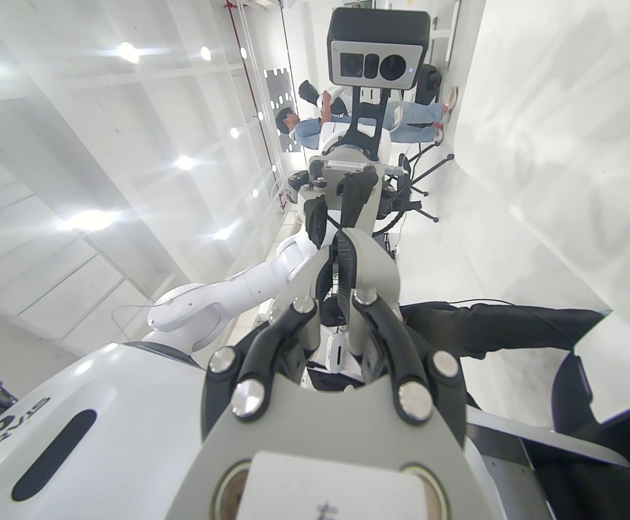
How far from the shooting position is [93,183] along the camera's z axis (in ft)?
10.014

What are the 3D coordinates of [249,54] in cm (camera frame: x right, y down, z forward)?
(-193.0, -432.1, 503.3)

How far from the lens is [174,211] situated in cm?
390.0

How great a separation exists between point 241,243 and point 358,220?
5.443m

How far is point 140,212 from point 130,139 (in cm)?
110.4

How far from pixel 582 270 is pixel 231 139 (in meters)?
5.693

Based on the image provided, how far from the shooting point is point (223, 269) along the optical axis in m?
4.786

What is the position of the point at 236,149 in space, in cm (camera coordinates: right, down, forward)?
(-218.6, -209.6, 490.1)

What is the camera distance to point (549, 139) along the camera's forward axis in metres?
0.176

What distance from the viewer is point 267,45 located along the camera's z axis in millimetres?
5077

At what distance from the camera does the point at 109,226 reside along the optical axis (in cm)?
323.9

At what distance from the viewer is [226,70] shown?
4.640 m

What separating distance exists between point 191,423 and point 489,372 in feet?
5.653

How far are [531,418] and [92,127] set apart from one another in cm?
521.5

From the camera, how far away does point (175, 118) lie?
12.632 ft

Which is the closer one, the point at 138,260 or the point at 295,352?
the point at 295,352

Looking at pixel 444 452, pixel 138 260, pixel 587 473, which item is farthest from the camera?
pixel 138 260

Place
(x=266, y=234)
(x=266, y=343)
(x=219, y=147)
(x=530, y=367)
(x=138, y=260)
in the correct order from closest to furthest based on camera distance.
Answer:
(x=266, y=343), (x=530, y=367), (x=138, y=260), (x=219, y=147), (x=266, y=234)

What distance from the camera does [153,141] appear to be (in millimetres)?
3593

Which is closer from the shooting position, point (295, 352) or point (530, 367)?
point (295, 352)

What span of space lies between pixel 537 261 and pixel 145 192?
4.787 m

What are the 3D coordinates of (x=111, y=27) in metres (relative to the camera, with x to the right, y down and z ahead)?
(-3.134, -3.049, 3.062)
